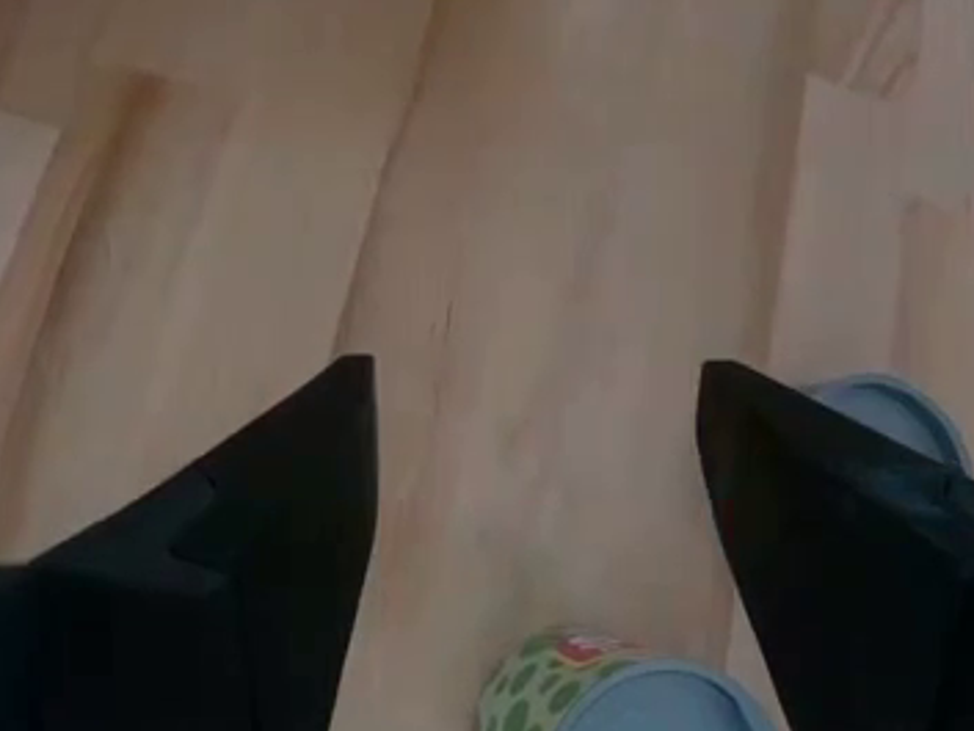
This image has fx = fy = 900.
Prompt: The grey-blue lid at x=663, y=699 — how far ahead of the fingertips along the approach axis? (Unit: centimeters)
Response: 6.3 cm

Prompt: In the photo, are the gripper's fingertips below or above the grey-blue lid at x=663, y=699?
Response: above

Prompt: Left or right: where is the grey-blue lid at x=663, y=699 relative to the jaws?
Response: right

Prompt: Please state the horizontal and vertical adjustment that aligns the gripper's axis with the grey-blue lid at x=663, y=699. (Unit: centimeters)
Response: 3.4 cm right; 11.3 cm down

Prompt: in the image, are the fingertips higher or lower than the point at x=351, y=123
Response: lower

